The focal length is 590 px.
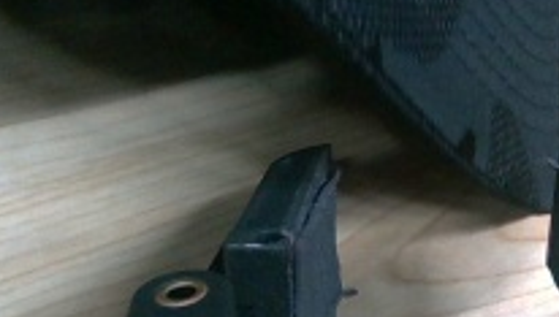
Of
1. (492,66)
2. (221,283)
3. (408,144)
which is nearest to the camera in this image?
(221,283)

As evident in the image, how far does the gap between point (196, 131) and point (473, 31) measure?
61 mm

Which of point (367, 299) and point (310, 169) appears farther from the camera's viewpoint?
point (367, 299)

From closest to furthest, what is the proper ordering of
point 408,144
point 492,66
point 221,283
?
point 221,283, point 492,66, point 408,144

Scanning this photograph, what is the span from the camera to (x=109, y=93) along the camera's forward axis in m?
0.132

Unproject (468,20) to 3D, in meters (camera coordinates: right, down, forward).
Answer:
(0.034, -0.025, 0.102)

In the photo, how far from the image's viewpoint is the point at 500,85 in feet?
0.358

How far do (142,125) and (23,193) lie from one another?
25 millimetres

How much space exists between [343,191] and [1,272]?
6.5cm

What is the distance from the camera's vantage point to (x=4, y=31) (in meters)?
0.135

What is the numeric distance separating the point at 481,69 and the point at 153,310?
7.2 centimetres

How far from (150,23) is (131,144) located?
32mm

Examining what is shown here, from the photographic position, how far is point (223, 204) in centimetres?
12.3

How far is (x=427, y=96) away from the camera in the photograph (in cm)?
9.8

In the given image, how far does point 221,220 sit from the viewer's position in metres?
0.121

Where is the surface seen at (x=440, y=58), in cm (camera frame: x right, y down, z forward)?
(2.8, -1.7, 9.9)

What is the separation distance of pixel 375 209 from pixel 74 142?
6.2 cm

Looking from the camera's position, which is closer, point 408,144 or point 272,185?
point 272,185

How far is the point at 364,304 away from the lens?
11.5cm

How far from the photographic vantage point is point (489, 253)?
0.124m

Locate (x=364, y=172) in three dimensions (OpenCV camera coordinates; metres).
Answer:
(0.019, 0.003, 0.130)

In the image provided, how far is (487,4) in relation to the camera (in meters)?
0.104
